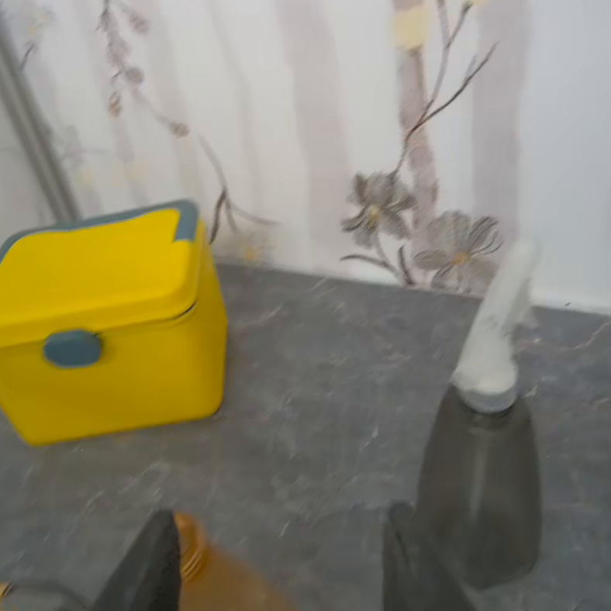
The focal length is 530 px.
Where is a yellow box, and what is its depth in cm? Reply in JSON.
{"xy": [92, 326], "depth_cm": 44.2}
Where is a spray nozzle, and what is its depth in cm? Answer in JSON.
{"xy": [485, 377], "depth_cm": 28.8}
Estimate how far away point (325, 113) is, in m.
0.58
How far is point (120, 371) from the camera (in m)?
0.47
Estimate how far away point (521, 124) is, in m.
0.50
